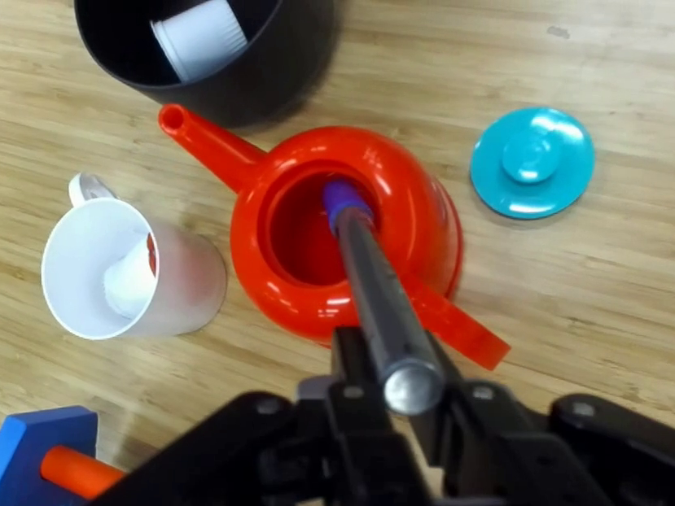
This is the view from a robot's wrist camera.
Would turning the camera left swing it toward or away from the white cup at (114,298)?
Toward
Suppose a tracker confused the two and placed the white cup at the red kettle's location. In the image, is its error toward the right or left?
Right
